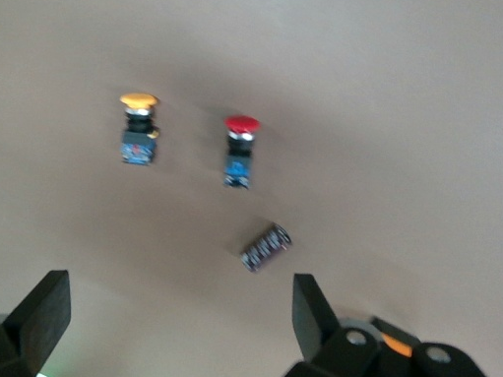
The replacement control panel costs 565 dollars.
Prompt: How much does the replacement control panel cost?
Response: 565 dollars

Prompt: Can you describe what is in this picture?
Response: Three small parts, two of them resembling push-button switches with coloured tops, lie on a pale plain surface, with dark gripper jaws at the bottom edge.

Prompt: What's the lateral misalignment of the button at (240, 148) relative to the jaws? Reply in plain English.
Response: The lateral shift required before the jaws line up with the button at (240, 148) is 48 mm right.

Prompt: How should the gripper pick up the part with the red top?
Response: Close the jaws gently around the sides of its body, keeping clear of the red top so it isn't pressed.

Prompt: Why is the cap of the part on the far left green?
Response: The cap of the part on the far left isn't green; it is yellow.

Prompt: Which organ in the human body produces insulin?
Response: The pancreas

